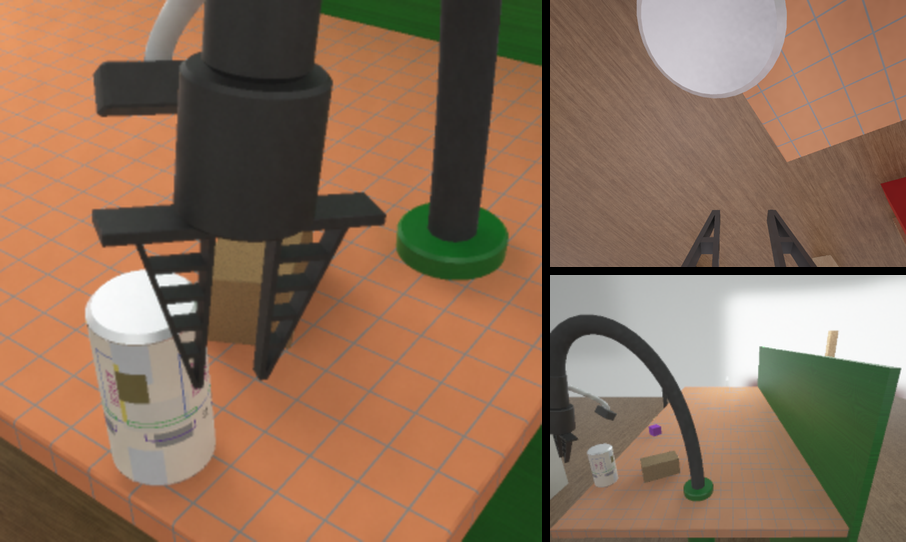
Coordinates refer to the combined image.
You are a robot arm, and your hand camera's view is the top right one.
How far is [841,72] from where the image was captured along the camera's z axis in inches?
8.38

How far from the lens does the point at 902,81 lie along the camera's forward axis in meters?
0.21

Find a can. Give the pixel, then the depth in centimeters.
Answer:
(713, 42), 9.8 centimeters

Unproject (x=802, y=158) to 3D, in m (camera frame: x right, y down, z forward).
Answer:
(0.462, 0.152, 1.403)

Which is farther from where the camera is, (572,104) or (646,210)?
(646,210)

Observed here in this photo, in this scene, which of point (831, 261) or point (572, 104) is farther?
point (831, 261)

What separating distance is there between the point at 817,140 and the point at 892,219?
1779 millimetres

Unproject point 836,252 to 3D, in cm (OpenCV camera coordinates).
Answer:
(91.0, 99.6, 188.4)

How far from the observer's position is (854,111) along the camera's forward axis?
9.14 inches

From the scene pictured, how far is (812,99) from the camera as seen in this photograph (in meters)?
0.23

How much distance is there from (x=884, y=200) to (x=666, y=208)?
5.310 feet

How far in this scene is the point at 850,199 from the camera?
5.014 feet

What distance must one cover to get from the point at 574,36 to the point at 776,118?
1380mm

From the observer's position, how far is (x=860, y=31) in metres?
0.19

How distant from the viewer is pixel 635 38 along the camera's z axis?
115.2cm

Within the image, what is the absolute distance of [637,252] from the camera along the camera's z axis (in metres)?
2.42

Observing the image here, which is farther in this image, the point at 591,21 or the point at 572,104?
the point at 572,104

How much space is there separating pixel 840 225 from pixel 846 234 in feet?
0.42
